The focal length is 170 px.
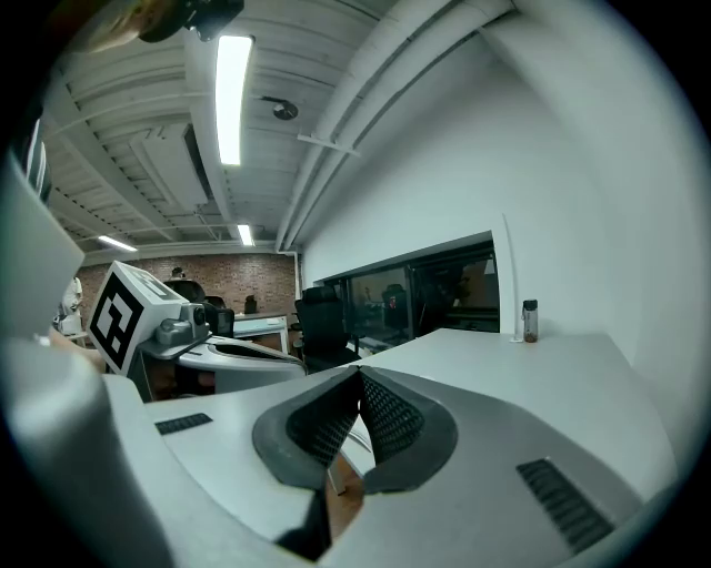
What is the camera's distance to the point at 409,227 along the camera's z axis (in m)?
1.318

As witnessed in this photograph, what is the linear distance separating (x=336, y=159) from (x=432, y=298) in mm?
1709

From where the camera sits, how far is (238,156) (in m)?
1.043

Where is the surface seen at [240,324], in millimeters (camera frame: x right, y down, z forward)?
(-1424, 462, 1743)

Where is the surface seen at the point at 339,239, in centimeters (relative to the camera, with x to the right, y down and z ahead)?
(-29.6, -69.0, 240.6)

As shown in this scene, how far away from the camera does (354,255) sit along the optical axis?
2.053 meters

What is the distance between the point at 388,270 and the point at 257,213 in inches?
112.65

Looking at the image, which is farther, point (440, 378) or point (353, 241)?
point (353, 241)

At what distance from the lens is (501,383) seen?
1.206ft

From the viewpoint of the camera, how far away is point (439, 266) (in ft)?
4.611

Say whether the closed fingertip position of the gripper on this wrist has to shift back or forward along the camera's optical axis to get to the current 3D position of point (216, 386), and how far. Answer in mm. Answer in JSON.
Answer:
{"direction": "back", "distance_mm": 23}

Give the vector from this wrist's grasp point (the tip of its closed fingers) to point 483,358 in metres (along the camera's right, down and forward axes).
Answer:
(0.498, 0.236, 0.440)

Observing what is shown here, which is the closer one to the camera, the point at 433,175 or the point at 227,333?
the point at 433,175

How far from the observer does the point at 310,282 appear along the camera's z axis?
3.707m

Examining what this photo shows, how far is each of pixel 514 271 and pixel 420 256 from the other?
0.889 meters

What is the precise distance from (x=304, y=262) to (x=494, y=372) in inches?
162.68

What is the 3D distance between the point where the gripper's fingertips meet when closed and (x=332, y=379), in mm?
23

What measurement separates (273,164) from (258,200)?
0.973m

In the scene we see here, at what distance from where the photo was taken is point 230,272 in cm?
353.3

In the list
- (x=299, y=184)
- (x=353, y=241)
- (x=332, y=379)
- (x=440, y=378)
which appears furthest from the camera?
(x=353, y=241)

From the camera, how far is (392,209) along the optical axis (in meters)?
1.459

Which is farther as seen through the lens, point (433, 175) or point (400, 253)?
point (400, 253)

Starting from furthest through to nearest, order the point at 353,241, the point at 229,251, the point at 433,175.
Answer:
the point at 229,251 → the point at 353,241 → the point at 433,175

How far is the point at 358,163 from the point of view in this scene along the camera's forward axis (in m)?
1.768

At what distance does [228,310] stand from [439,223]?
6.470 ft

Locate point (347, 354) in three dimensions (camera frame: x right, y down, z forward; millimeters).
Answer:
(-119, 658, 1543)

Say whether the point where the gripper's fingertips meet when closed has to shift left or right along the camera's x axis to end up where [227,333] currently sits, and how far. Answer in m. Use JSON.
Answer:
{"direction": "left", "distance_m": 1.272}
